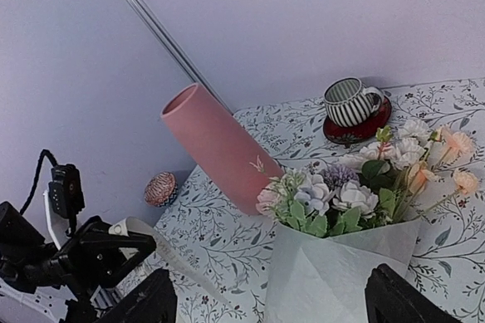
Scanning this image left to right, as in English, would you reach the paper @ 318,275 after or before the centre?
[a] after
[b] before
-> [a]
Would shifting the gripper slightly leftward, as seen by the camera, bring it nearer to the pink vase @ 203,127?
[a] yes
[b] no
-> [a]
